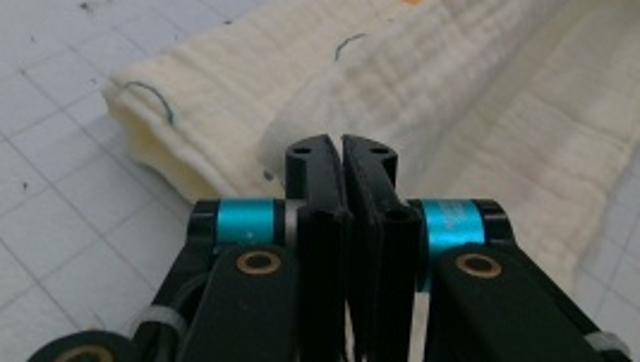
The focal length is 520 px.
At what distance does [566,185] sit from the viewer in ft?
0.643

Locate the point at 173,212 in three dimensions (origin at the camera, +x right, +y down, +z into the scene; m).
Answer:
(-0.043, 0.009, 0.150)

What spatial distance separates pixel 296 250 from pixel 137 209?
8.3 cm

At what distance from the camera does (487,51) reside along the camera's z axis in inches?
7.67

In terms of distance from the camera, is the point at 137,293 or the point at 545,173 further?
the point at 545,173

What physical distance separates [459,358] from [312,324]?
2.4cm

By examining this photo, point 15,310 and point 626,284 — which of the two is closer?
point 15,310

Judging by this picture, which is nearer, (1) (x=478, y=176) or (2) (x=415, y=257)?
(2) (x=415, y=257)

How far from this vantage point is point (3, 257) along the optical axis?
131mm

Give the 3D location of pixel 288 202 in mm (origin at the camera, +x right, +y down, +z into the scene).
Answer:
(-5, 3, 86)

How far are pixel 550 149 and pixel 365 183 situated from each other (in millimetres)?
143

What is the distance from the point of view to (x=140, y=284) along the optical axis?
5.36 inches

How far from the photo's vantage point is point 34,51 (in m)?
0.178

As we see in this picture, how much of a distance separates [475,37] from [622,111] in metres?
0.087

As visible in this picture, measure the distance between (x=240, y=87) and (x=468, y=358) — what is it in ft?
0.449

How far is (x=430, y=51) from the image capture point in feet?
0.586

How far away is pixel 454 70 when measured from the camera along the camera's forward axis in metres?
0.181

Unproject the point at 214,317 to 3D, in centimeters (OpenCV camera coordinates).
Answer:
(-1.2, 1.6, 6.1)

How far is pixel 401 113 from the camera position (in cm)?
16.5

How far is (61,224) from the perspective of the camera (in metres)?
0.141

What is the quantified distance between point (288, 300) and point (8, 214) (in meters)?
0.112

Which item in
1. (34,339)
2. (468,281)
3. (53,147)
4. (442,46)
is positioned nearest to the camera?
(468,281)

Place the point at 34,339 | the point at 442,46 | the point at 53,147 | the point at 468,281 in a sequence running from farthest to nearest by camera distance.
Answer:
the point at 442,46 → the point at 53,147 → the point at 34,339 → the point at 468,281
